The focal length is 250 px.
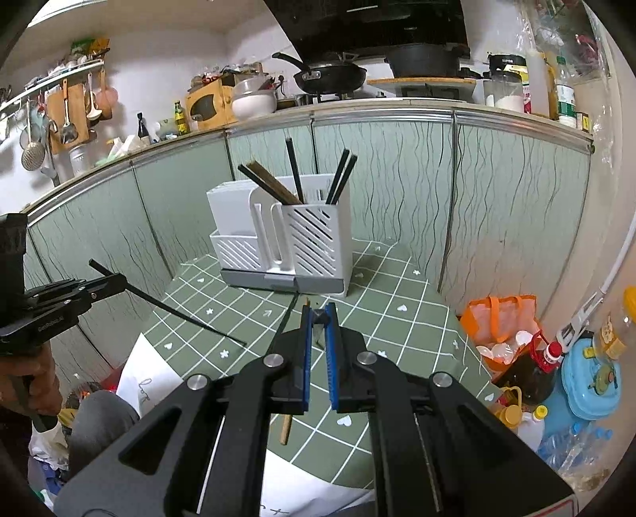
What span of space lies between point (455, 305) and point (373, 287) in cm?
53.0

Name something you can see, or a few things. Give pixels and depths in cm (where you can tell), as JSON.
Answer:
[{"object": "blue container", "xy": [592, 377]}, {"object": "orange bag", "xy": [501, 318], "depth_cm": 51.4}]

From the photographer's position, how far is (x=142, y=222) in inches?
28.35

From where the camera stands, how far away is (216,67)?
1.018 metres

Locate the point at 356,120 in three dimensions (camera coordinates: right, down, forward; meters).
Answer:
(0.122, -0.399, 0.647)

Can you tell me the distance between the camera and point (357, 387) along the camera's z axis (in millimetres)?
67

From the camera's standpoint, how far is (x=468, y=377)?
0.243m

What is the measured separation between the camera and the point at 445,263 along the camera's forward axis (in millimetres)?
703

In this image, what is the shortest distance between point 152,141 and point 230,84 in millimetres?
565

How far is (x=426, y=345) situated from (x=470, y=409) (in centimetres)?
27.7

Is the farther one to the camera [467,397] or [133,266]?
[133,266]

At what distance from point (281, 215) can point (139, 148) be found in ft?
2.376

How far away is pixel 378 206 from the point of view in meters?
0.756

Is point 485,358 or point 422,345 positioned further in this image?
point 485,358

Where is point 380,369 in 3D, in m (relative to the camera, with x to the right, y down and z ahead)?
(0.020, 0.036, 0.069)

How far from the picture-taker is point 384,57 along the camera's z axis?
0.898 metres

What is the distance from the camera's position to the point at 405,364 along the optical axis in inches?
10.69

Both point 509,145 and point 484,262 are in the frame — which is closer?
point 509,145
